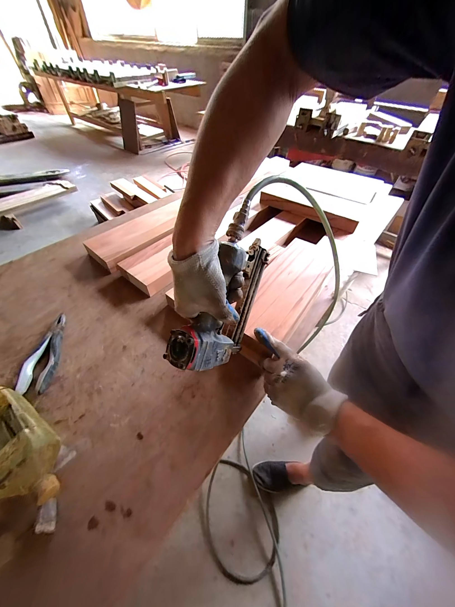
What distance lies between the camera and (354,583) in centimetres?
77.0

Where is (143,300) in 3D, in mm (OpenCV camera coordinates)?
(-229, -8, 610)

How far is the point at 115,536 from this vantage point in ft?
1.051

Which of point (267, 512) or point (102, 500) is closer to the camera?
point (102, 500)

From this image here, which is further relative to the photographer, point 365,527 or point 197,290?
point 365,527

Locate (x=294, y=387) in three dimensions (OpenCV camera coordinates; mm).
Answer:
(108, 135, 359)

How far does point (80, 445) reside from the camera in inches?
15.34

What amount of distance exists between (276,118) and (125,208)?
2016mm

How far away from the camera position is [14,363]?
0.484 m

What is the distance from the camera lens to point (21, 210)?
6.377 ft

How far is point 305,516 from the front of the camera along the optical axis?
88.2 cm

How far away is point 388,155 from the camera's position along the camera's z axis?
165.9 cm

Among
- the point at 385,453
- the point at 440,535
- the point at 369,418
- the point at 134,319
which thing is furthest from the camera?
the point at 134,319

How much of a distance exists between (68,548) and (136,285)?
1.674 feet

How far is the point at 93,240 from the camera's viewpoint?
2.243 ft

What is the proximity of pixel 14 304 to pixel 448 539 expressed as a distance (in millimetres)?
851

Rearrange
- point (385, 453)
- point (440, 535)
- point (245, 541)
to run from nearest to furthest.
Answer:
point (440, 535) → point (385, 453) → point (245, 541)

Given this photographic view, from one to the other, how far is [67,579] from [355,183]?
142.7cm

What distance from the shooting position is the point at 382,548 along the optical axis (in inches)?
31.85

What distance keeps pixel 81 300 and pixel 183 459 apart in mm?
479

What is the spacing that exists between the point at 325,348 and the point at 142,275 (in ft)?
3.884

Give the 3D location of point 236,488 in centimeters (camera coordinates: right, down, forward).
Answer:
(3.8, 75.9, 91.5)

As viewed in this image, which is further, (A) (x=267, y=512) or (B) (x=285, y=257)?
(A) (x=267, y=512)
